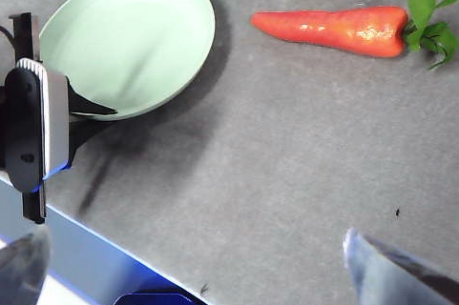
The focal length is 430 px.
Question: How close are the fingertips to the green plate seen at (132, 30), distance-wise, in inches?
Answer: 15.2 in

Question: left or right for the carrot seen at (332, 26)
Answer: Right

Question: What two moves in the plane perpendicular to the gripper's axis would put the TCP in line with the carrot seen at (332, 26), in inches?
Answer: 4.5 in to the right; 1.7 in up

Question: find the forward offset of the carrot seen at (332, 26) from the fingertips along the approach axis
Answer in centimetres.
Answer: 27.0 cm

